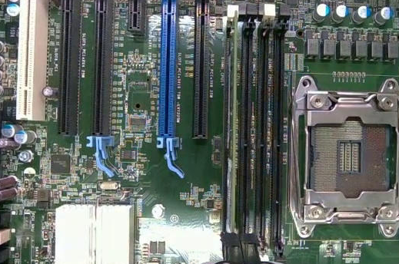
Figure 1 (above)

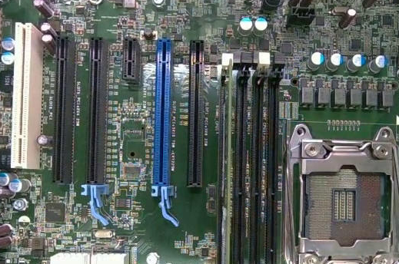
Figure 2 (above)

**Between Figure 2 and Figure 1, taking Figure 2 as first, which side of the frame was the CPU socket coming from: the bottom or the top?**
the bottom

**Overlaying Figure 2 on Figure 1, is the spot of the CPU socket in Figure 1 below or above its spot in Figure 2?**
above

